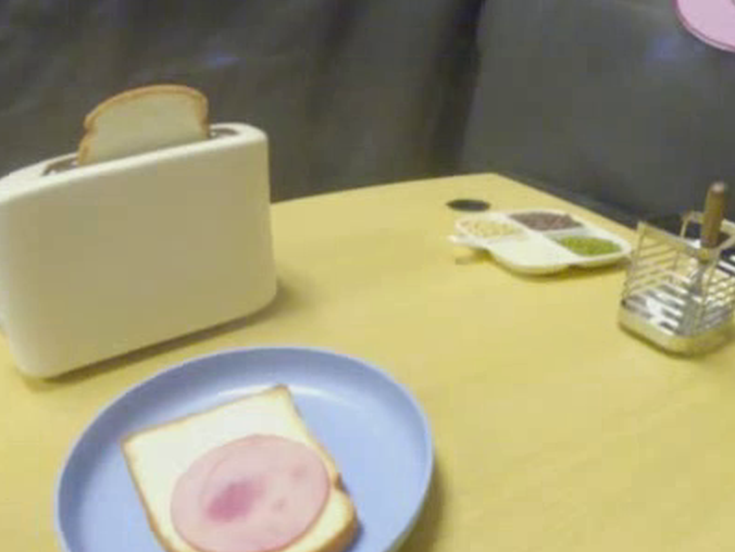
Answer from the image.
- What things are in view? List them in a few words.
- Toaster, bread slices, ham slice, blue plate, divided dish, wire holder, table.
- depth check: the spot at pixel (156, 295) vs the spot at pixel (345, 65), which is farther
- the spot at pixel (345, 65)
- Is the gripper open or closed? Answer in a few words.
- Can't tell; no gripper is visible.
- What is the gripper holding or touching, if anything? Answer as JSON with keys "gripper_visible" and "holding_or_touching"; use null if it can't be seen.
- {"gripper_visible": false, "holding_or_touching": null}
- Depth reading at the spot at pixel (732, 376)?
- 39.6 centimetres
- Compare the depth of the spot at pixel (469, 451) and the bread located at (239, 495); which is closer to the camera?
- the bread located at (239, 495)
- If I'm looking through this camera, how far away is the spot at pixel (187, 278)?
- 45.6 centimetres
